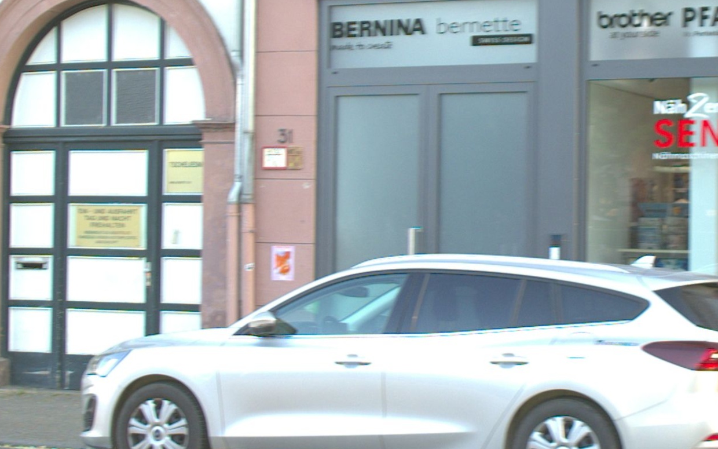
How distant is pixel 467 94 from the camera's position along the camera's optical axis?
16619 millimetres

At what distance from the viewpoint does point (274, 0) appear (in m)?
17.4

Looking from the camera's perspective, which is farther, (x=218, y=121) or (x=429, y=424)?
(x=218, y=121)

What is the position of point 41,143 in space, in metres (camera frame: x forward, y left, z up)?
(18.71, 2.99, 0.75)

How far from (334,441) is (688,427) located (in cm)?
218

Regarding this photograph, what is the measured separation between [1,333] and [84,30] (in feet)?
9.61

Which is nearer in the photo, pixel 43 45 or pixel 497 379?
pixel 497 379

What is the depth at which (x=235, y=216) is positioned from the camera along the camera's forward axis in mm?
17606

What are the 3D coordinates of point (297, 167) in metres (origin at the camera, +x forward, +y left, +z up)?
(17.32, 0.54, 0.49)

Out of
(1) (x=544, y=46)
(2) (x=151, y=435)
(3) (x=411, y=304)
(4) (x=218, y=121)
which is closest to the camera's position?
(2) (x=151, y=435)

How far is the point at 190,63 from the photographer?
59.6 feet

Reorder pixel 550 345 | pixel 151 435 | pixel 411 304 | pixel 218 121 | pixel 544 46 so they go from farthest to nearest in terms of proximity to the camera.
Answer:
1. pixel 218 121
2. pixel 544 46
3. pixel 411 304
4. pixel 151 435
5. pixel 550 345

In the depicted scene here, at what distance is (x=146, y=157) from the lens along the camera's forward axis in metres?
18.3

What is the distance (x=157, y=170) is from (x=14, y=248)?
1727mm

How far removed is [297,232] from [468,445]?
5.88 m

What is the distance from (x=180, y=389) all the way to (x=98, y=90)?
656cm

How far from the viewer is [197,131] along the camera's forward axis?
18.0 m

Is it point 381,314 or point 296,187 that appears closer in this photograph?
point 381,314

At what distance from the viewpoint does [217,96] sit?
17.9 m

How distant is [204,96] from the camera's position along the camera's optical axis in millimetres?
18072

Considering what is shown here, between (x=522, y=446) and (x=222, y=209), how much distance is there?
657 cm

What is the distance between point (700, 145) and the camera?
51.6ft

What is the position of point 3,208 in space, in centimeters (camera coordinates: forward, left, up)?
(1876, 335, 15)
